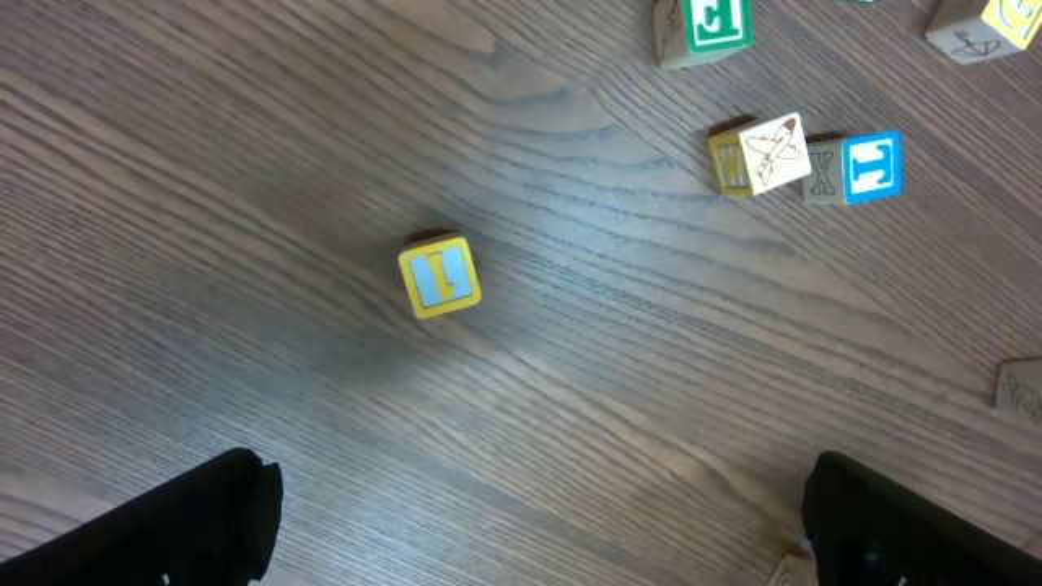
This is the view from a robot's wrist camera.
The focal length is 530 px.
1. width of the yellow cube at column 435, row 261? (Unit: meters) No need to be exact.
0.03 meters
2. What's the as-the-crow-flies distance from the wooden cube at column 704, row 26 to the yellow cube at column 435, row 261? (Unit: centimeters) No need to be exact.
15 centimeters
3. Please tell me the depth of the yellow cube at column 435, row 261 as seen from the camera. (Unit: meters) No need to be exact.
0.22 meters
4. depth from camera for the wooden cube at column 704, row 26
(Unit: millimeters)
223 millimeters
